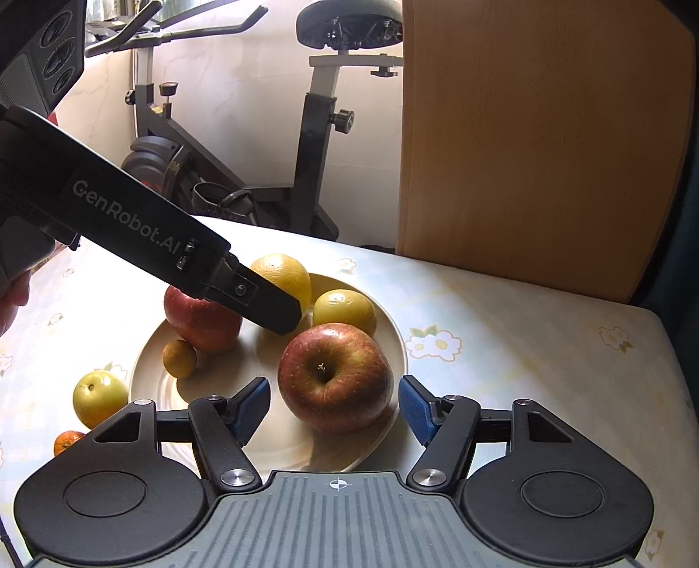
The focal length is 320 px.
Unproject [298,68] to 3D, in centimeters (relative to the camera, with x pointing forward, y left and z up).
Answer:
(78.3, 11.4, 70.7)

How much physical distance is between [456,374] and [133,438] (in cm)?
20.9

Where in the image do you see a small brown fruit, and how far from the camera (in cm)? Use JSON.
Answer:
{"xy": [179, 358], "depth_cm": 21.1}

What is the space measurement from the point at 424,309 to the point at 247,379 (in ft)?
0.523

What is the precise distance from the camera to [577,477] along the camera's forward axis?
1.81 inches

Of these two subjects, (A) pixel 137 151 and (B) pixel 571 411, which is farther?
(A) pixel 137 151

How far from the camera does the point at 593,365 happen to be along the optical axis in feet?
0.701

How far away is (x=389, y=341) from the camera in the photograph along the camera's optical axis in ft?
0.725

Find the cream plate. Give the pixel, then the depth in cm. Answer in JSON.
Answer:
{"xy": [395, 336], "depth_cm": 21.8}

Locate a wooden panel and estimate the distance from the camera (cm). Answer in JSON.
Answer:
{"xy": [537, 144], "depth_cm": 23.8}

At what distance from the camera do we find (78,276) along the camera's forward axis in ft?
1.155

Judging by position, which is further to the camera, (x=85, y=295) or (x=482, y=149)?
(x=85, y=295)

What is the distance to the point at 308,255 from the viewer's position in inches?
13.92

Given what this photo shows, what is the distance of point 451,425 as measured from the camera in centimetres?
7.9

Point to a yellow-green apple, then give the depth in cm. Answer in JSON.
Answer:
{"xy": [98, 398], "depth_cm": 17.0}

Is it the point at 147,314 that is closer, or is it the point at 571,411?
the point at 571,411

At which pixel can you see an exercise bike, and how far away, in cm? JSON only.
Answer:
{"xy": [315, 130], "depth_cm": 62.6}

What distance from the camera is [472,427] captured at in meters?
0.078

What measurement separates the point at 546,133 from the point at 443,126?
103 millimetres

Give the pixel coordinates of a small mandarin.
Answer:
(67, 441)

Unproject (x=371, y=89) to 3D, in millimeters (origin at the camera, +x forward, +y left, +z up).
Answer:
(770, -98, 609)

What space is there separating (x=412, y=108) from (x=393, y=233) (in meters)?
0.782

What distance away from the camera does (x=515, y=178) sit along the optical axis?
0.270 meters
